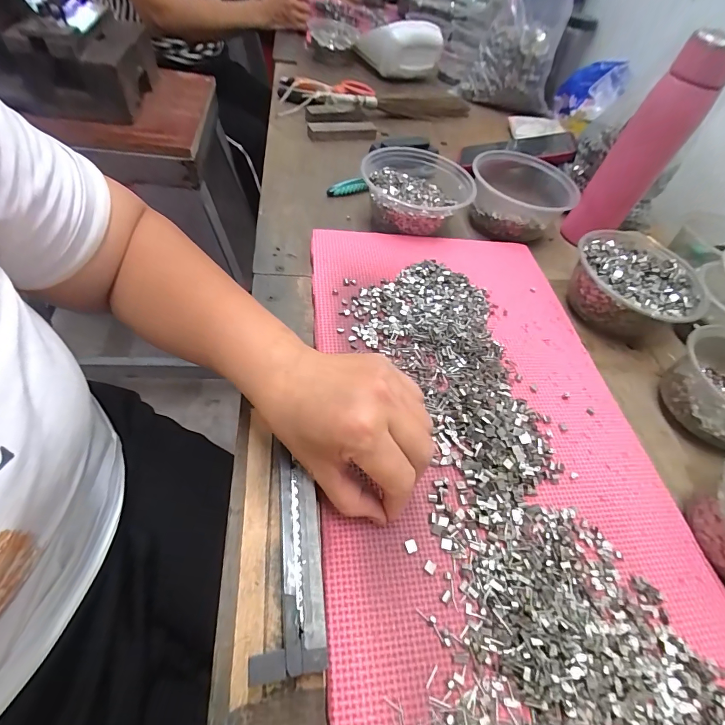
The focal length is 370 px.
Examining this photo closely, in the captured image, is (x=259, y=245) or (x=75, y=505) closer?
(x=75, y=505)

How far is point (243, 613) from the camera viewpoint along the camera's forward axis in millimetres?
214

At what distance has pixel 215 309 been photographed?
0.811 feet

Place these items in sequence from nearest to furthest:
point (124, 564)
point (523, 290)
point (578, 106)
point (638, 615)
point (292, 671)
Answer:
point (292, 671) → point (638, 615) → point (124, 564) → point (523, 290) → point (578, 106)

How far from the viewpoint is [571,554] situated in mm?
245

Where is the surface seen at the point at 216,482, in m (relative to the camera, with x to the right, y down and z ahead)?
(-0.157, 0.130, 0.400)

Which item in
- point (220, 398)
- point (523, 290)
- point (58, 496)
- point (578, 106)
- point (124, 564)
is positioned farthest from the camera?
point (220, 398)

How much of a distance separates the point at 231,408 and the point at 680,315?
1.01 m

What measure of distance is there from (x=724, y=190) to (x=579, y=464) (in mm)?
582

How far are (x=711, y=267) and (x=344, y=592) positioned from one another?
1.604ft

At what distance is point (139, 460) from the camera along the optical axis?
1.233 feet

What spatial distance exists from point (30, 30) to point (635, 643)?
89.8cm

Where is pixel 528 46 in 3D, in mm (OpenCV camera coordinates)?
(311, -591, 693)

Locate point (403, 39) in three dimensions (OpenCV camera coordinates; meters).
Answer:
(0.085, -0.666, 0.765)

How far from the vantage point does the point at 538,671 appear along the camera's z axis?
0.656 ft

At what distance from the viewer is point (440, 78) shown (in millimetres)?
821

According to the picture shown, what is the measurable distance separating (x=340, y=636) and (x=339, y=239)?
35.6 cm

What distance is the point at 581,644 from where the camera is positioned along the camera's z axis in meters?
0.21

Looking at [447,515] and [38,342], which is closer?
[38,342]

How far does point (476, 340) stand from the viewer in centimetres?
33.2

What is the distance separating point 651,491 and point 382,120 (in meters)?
0.67

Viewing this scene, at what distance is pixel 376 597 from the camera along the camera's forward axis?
8.57 inches

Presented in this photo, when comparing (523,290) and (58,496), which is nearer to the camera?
(58,496)
